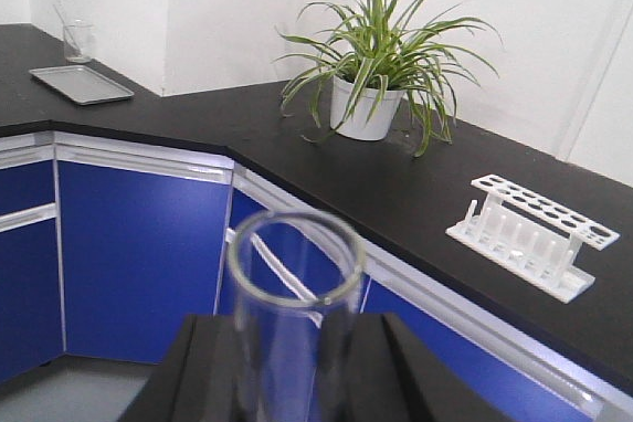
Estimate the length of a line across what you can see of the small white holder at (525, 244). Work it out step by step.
Real span ≈ 13.3 cm
Opposite edges: (511, 271), (549, 200)
Span in pixels = √((549 - 511)² + (271 - 200)²) = 81 px
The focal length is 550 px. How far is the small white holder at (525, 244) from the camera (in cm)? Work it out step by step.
Depth = focal length × real span / span in pixels = 550 × 13.3 / 81 = 90.3 cm
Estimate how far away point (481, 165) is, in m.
1.267
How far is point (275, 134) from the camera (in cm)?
124.1
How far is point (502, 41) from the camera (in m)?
1.431
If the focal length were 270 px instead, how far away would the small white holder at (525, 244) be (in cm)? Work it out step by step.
Depth = focal length × real span / span in pixels = 270 × 13.3 / 81 = 44.3 cm
